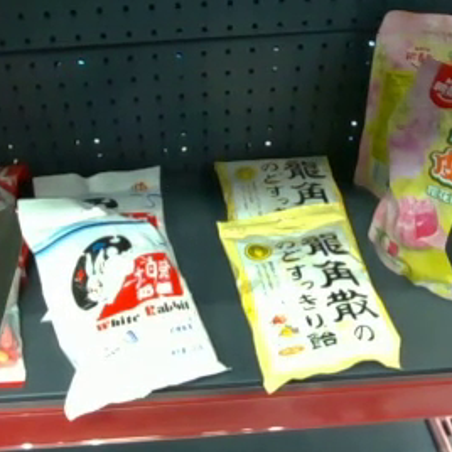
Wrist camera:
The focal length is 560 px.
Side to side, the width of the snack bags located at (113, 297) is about 11.4 centimeters.
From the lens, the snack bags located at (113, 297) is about 46.1 centimeters away.
